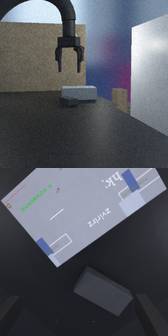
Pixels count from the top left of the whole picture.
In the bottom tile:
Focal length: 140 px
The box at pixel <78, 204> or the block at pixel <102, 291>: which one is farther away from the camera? The block.
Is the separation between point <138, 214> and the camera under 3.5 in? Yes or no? No.
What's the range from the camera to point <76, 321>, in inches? 11.0 in.
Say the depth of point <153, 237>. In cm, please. 22.6 cm.
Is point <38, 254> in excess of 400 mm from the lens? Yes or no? No.
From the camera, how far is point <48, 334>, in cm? 29.1 cm.
